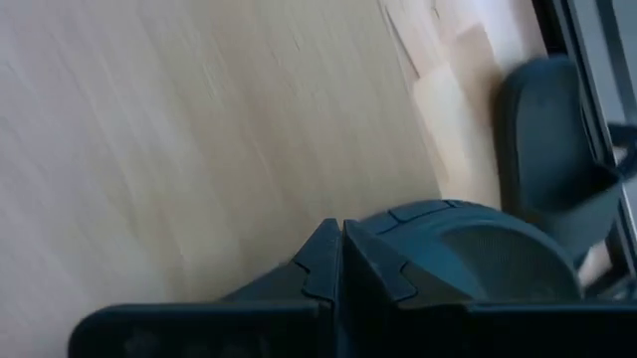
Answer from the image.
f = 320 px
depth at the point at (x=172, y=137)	9.4 in
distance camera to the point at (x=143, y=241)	10.0 in
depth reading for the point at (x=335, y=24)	9.8 in
